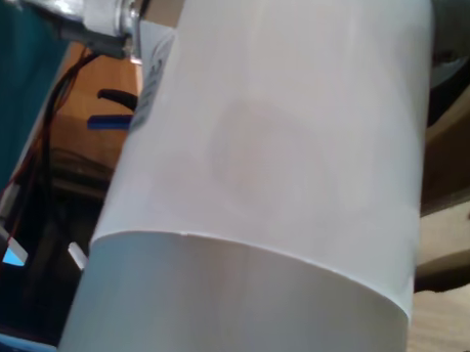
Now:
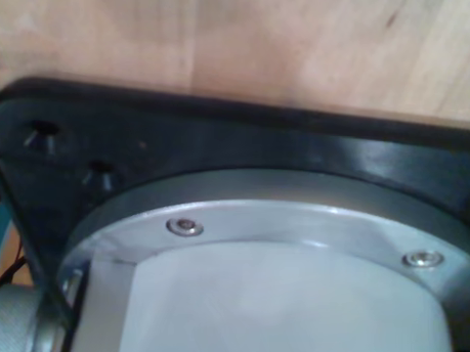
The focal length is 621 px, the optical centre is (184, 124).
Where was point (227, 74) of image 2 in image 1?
out of view
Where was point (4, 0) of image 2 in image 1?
out of view
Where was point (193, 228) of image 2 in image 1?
out of view
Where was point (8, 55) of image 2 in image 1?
out of view
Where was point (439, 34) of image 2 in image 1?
out of view
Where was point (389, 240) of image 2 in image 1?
out of view
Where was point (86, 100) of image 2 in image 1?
out of view
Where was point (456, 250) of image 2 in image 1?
out of view
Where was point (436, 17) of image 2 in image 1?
out of view
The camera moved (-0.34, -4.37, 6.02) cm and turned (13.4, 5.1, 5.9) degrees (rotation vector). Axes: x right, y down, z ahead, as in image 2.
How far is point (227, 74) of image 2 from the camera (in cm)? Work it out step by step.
In image 1: out of view, so can't triangulate
Depth ≈ 12.6 cm
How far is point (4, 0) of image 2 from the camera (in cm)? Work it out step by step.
In image 1: out of view, so can't triangulate
Depth ≈ 11.9 cm
